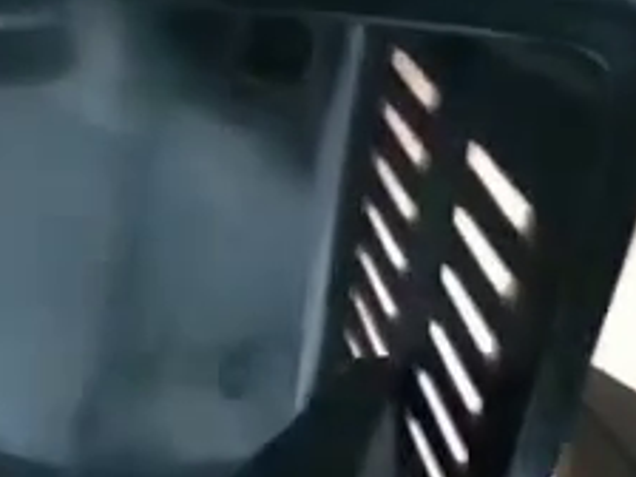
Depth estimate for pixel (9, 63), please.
12.3 cm
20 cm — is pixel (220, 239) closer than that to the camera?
yes
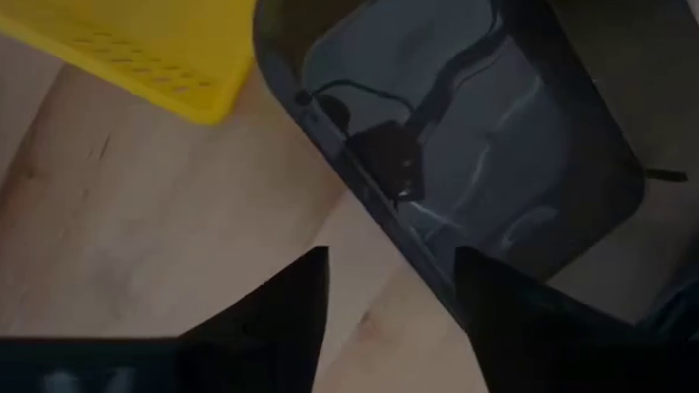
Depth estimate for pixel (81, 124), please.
18.3 cm
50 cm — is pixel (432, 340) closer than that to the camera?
yes
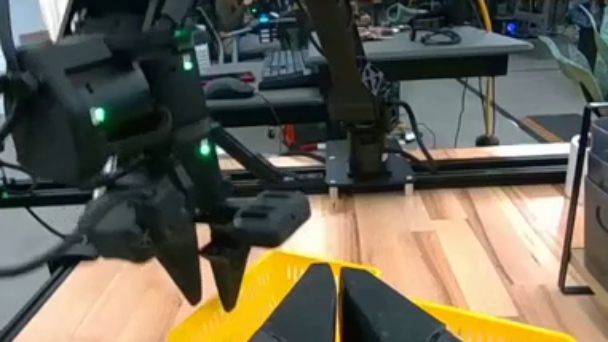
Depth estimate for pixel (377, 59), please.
107.7 cm
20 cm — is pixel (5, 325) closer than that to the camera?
no
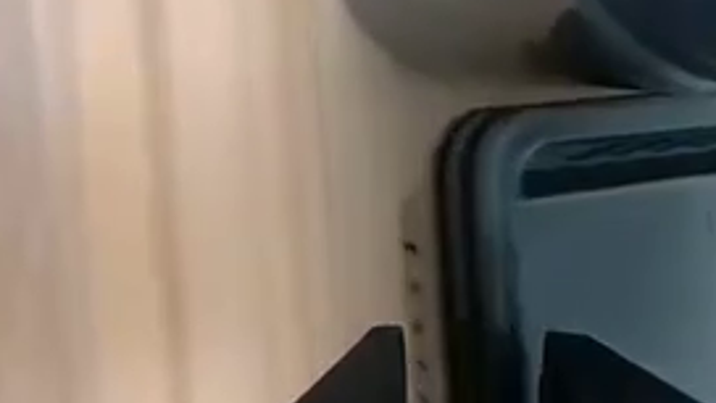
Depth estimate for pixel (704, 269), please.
20.3 cm
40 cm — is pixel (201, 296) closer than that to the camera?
yes
